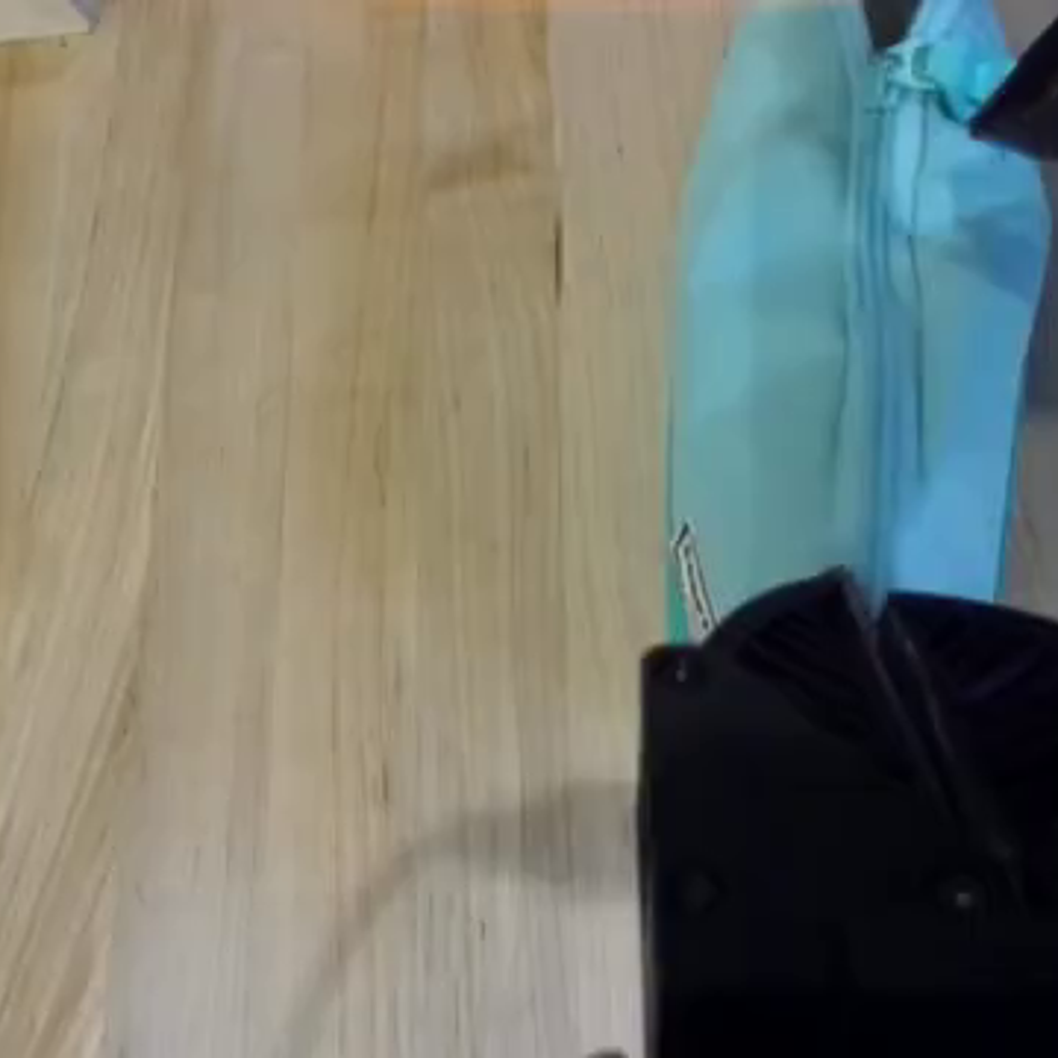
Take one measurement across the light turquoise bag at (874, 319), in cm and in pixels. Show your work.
Real size ≈ 8.5 cm
Edge pixels: (678, 314), (1031, 324)
Size in the image = √((1031 − 678)² + (324 − 314)²) = 353 px
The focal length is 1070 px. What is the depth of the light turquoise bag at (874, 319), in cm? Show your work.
Distance = focal length × real size ÷ size in the image = 1070 × 8.5 ÷ 353 = 25.8 cm
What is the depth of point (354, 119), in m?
0.39
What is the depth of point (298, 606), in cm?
33.4
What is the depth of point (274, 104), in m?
0.40
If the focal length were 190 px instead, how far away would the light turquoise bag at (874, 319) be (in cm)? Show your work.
Distance = focal length × real size ÷ size in the image = 190 × 8.5 ÷ 353 = 4.6 cm
